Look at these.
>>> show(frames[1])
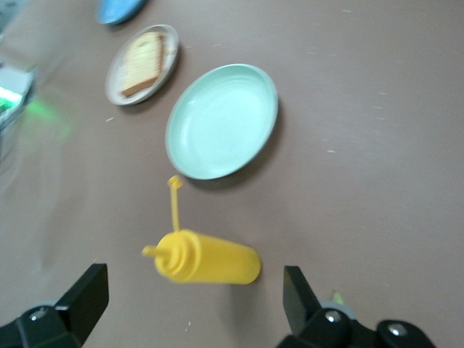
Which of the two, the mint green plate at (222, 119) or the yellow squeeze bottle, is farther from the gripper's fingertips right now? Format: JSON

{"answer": "mint green plate"}

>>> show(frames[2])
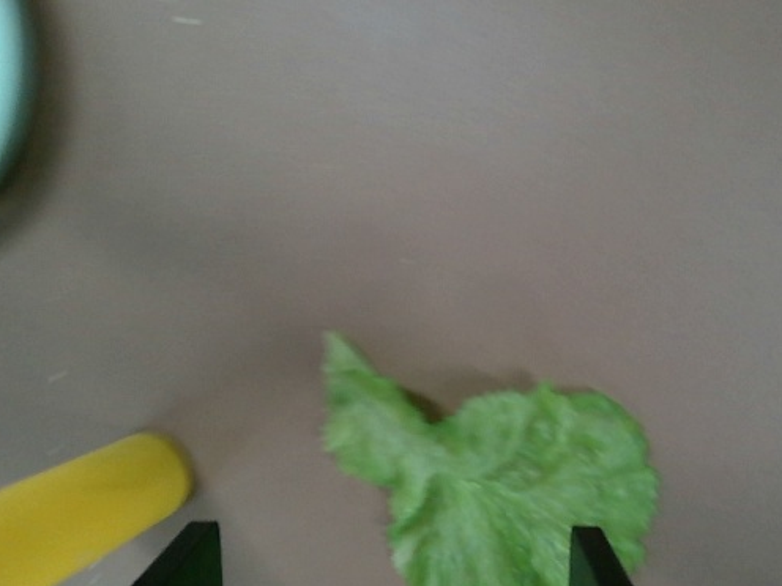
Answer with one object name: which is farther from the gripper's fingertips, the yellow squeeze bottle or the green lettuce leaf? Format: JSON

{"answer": "yellow squeeze bottle"}

